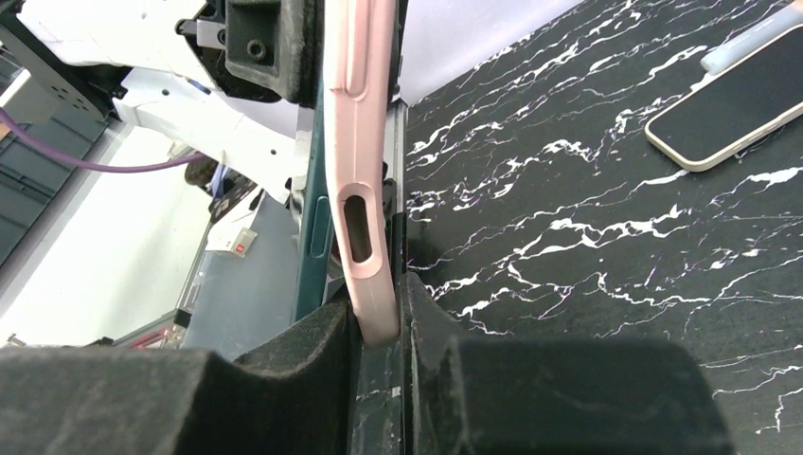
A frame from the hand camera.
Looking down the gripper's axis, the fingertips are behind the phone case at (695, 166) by 17.5 cm.
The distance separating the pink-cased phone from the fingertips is 7.9 cm.
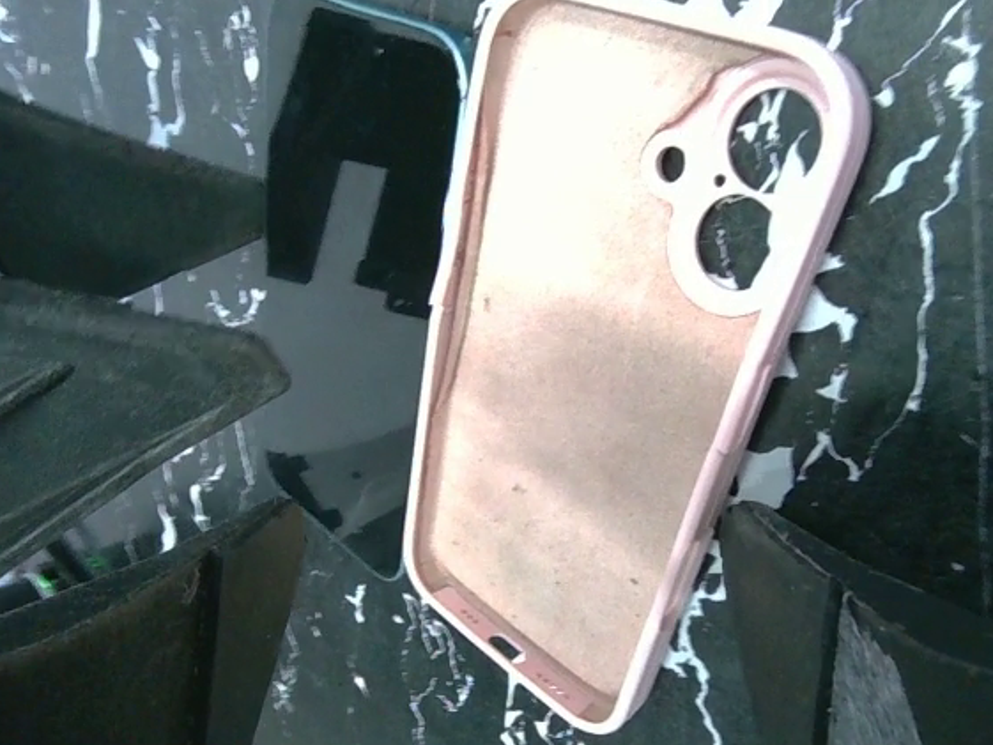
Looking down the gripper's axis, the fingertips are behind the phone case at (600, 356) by 3.0 cm.
